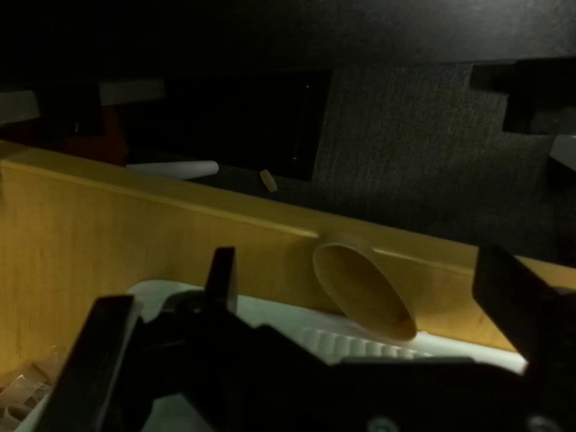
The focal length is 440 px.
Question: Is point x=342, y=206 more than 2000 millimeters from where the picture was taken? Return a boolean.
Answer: false

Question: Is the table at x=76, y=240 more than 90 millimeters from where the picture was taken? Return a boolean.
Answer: true

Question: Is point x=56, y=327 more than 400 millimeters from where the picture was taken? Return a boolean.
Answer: false

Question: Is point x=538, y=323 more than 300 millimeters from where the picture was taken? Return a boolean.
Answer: false

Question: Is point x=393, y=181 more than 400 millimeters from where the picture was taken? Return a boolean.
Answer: true

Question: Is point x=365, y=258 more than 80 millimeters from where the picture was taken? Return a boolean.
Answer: true

